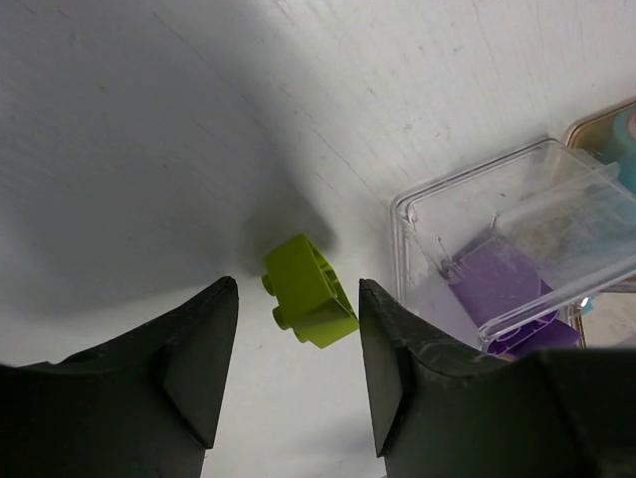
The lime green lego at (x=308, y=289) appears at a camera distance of 5.5 inches.
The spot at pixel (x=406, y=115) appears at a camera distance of 5.1 inches.
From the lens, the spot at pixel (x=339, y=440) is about 15.2 inches away.
